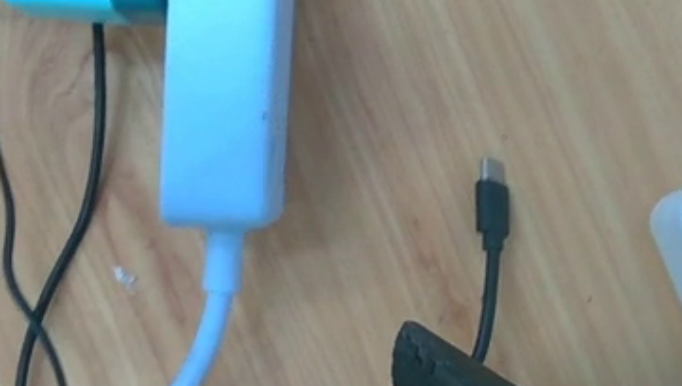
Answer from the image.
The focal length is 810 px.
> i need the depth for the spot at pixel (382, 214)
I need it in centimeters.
24.2
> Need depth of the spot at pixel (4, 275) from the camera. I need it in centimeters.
24.5
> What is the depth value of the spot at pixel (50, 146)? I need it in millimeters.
247
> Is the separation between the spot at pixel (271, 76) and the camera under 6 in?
No
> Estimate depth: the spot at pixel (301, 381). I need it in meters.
0.241
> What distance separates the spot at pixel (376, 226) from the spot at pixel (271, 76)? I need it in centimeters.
6.4
